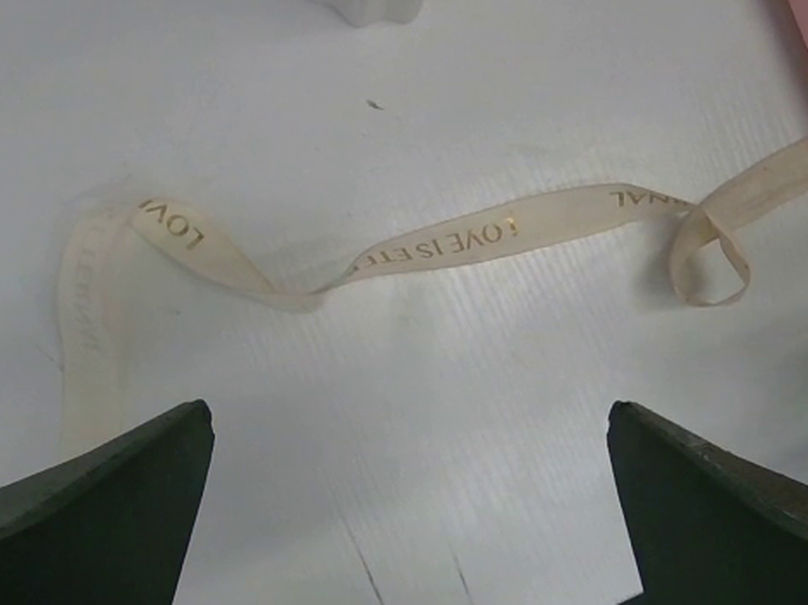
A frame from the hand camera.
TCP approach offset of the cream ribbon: 16.3 cm
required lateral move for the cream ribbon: right
